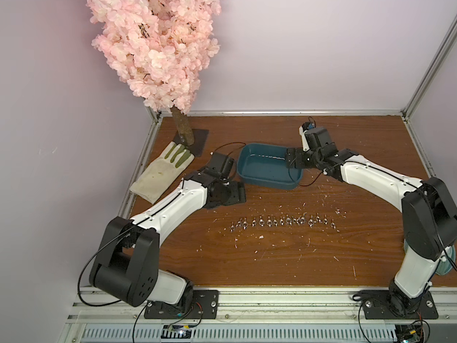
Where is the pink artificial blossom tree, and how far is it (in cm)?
(159, 36), 73.0 cm
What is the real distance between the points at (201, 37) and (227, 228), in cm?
61.0
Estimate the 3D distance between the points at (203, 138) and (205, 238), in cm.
42.8
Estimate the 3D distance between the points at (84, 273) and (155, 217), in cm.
12.8
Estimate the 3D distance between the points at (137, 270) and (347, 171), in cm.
46.9
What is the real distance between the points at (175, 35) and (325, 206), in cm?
73.7
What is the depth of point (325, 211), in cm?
92.9
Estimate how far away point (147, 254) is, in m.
0.428
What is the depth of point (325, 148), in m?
0.714
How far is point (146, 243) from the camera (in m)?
0.432
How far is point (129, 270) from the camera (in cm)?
43.1
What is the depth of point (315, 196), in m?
0.969
